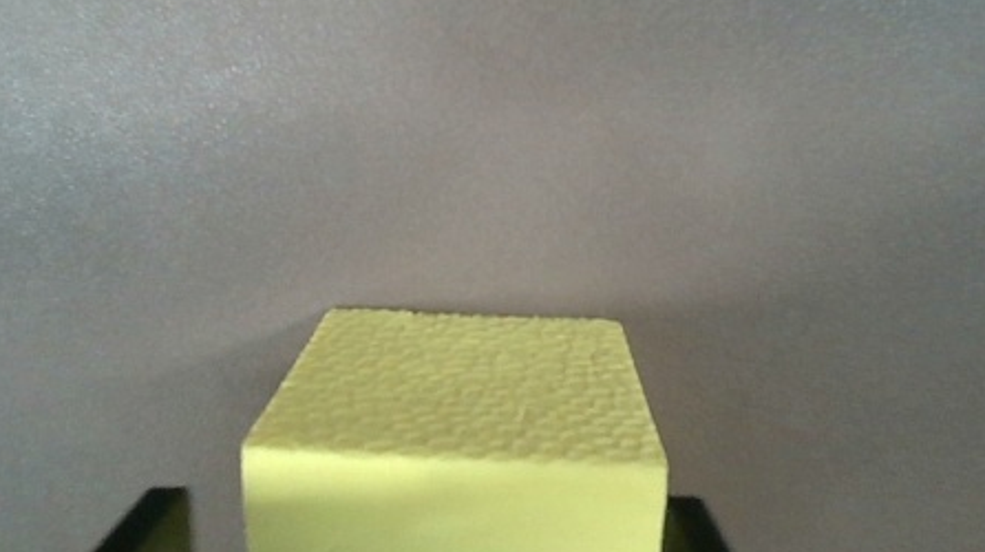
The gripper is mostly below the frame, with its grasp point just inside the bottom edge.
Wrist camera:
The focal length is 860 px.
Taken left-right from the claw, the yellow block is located 7 millimeters right.
